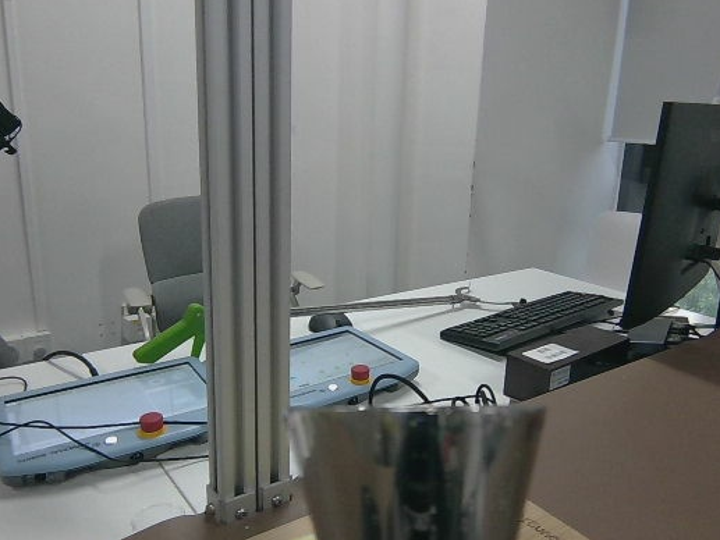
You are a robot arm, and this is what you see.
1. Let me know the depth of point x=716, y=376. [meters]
I'd say 0.841 meters.
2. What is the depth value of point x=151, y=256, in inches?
Somewhere near 78.8 inches.
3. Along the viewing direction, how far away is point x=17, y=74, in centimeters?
It's roughly 204.0 centimeters from the lens.
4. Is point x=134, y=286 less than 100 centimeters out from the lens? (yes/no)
no
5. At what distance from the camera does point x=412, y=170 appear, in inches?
About 99.9 inches from the camera.
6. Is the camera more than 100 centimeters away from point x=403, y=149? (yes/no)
yes
